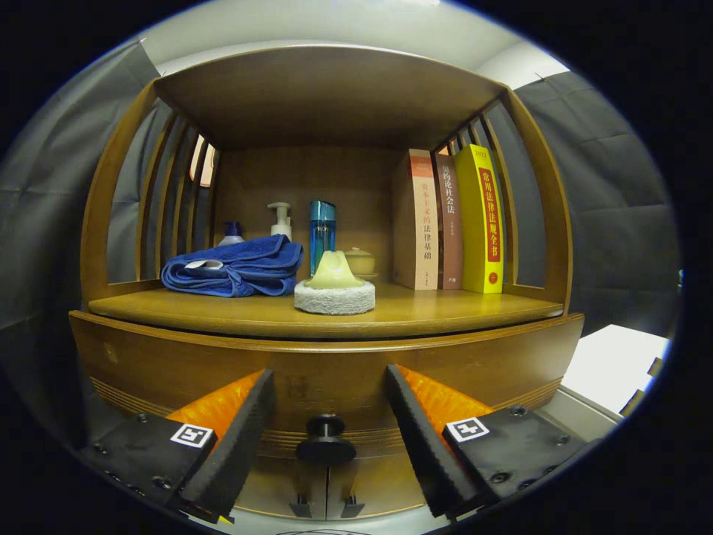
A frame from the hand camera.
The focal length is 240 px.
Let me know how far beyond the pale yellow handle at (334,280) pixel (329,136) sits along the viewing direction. Pixel (329,136) sits 10.7 inches further back.
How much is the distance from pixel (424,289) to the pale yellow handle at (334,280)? That's roughly 8.5 inches.
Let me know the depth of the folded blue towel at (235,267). Roughly 10.8 inches from the viewpoint.
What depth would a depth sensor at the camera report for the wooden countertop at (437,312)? The camera is 8.4 inches from the wooden countertop at (437,312).
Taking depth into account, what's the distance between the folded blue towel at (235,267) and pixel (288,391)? About 7.7 inches apart.
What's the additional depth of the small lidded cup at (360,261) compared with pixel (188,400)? About 13.1 inches further away.
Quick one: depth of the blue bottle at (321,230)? About 18.8 inches.
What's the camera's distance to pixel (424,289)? Roughly 15.2 inches.
